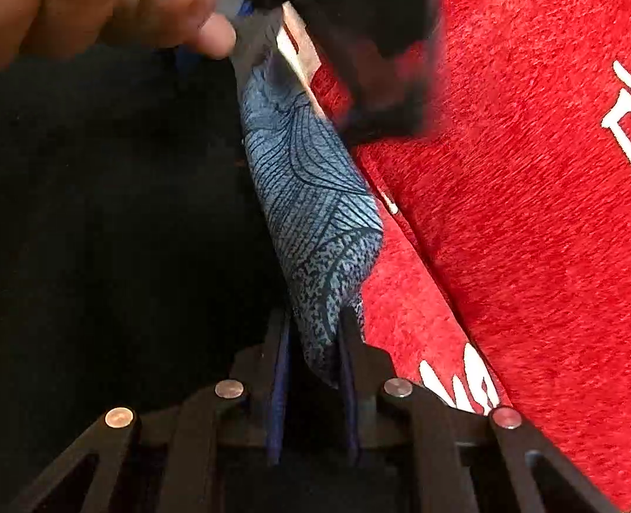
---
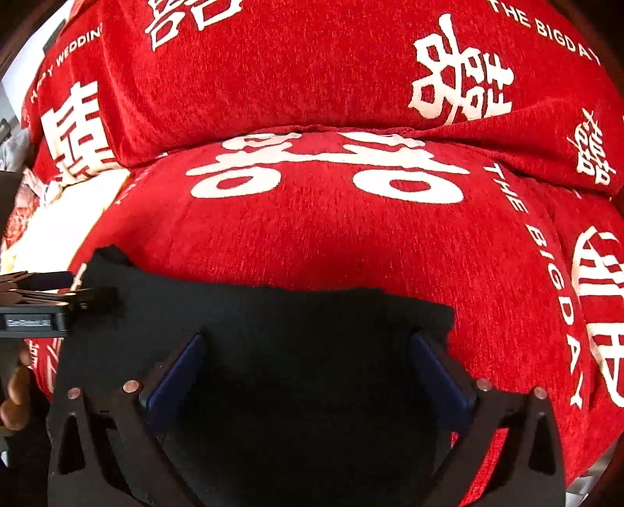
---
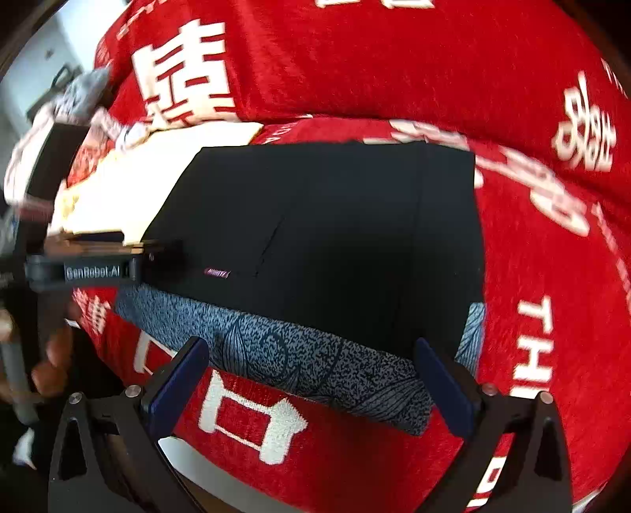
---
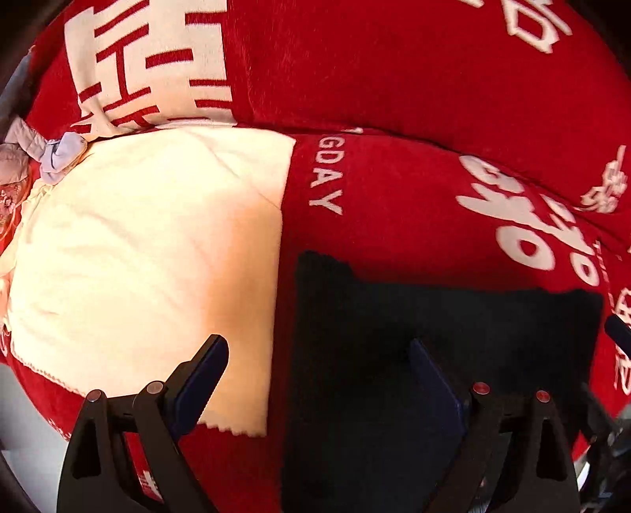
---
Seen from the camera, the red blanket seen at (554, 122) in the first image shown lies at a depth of 24.4 centimetres.
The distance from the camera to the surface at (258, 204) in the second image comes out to 22.7 centimetres.
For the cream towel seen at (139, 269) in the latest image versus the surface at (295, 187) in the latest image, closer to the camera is the cream towel seen at (139, 269) in the latest image.
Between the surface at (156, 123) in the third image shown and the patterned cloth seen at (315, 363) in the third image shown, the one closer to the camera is the patterned cloth seen at (315, 363) in the third image shown.
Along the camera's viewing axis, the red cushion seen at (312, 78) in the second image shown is 24.6 centimetres out.
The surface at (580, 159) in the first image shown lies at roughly 23.8 centimetres from the camera.
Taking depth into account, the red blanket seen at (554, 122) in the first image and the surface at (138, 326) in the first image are 32.6 centimetres apart.
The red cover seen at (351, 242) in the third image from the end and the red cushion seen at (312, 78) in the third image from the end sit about 23.8 centimetres from each other.
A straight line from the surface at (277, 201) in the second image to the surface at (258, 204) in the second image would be 2.0 centimetres long.
